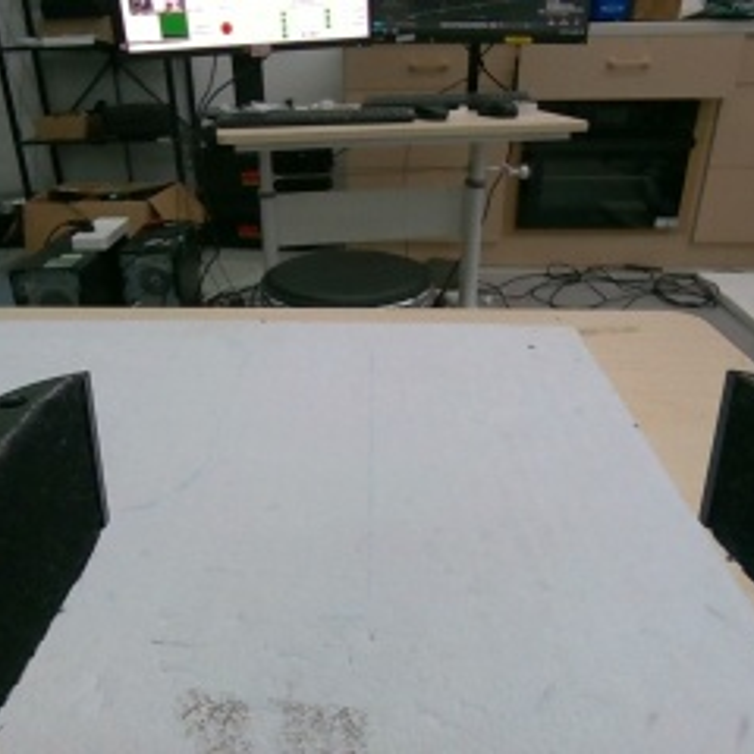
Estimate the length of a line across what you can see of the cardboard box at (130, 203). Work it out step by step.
Real span: about 63.2 cm
Opposite edges: (25, 221), (189, 194)
Span in the image = sqrt((189 - 25)^2 + (221 - 194)^2) = 166 px
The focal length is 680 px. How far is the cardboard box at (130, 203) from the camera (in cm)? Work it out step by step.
Depth = focal length * real span / span in the image = 680 * 63.2 / 166 = 258.9 cm
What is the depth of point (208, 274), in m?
2.667
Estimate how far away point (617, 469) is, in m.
0.290
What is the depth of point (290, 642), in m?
0.208
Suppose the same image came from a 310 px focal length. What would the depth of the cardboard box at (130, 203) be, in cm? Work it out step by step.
Depth = focal length * real span / span in the image = 310 * 63.2 / 166 = 118.0 cm
